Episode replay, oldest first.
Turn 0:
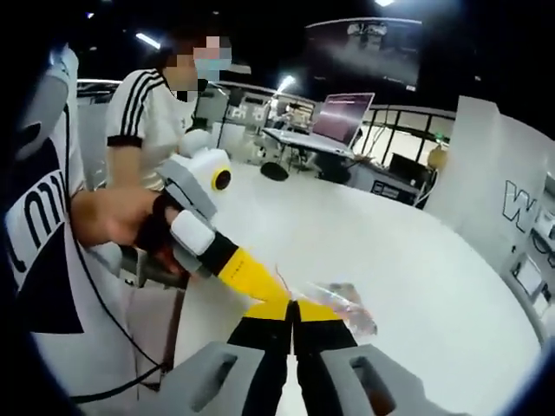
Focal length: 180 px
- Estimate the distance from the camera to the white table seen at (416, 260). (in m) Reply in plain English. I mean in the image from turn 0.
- The z-distance from the camera to the white table seen at (416, 260) is 0.330 m.
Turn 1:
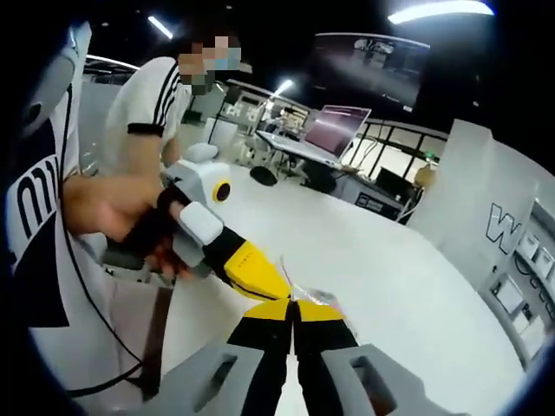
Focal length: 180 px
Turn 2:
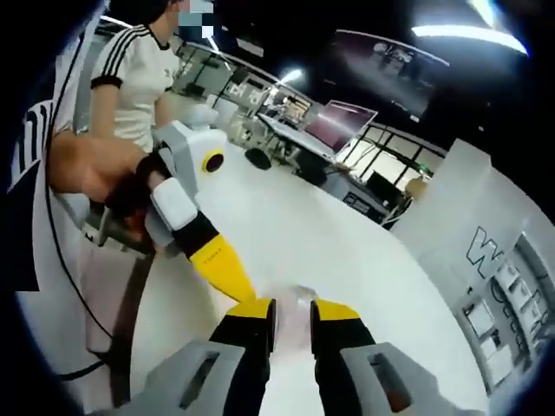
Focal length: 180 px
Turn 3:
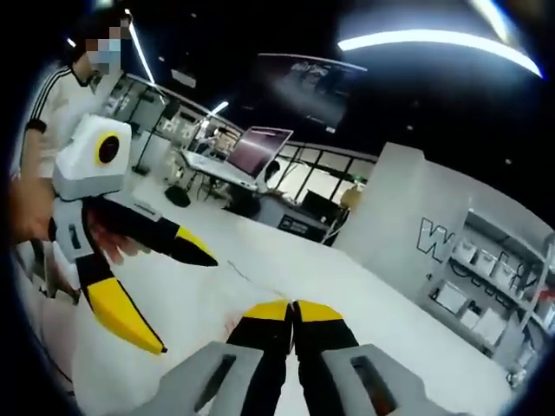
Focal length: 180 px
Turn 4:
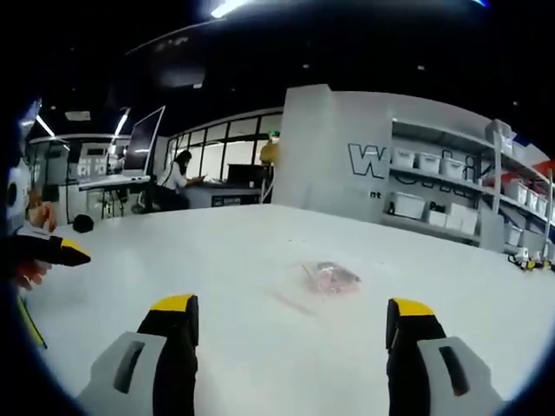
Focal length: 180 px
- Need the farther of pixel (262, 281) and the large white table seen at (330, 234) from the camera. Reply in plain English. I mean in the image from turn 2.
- For pixel (262, 281) versus the large white table seen at (330, 234), the deeper object is the large white table seen at (330, 234).
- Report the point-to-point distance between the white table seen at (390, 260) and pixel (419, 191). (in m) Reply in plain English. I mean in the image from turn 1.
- The distance of the white table seen at (390, 260) from pixel (419, 191) is about 2.482 m.
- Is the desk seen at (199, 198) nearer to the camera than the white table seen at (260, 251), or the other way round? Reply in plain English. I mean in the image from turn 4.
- The white table seen at (260, 251) and the desk seen at (199, 198) differ in depth, and the closer of them is the white table.
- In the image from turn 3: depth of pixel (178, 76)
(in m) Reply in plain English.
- The camera is separated from pixel (178, 76) by 3.189 m.
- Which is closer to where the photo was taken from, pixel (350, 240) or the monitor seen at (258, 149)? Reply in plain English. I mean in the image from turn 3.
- Of pixel (350, 240) and the monitor seen at (258, 149), the shallower in depth is the monitor seen at (258, 149).
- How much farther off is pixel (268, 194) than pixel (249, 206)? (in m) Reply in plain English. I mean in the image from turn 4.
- Along the depth axis, pixel (268, 194) lies beyond pixel (249, 206) by 1.953 m.
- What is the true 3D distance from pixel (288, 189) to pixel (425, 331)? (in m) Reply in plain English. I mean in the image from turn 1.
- Straight-line distance, pixel (288, 189) to pixel (425, 331): 0.539 m.
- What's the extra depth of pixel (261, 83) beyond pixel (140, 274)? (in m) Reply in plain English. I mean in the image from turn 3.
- The range offset of pixel (261, 83) beyond pixel (140, 274) is 0.514 m.
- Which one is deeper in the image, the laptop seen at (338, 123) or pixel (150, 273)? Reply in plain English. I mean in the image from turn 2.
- From the camera's viewpoint, the farther of pixel (150, 273) and the laptop seen at (338, 123) is the laptop seen at (338, 123).
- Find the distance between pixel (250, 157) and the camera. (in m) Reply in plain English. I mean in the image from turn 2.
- The camera is separated from pixel (250, 157) by 0.511 m.
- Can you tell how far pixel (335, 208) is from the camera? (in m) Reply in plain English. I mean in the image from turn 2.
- The depth of pixel (335, 208) is 0.653 m.
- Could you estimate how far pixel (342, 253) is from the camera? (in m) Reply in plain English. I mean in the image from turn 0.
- The distance between the lens and pixel (342, 253) is 0.284 m.
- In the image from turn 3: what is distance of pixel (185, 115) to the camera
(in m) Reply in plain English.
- From the lens, pixel (185, 115) is about 4.345 m away.
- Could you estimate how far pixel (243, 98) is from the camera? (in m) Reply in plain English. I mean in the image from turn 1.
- The camera sees pixel (243, 98) at a depth of 4.658 m.
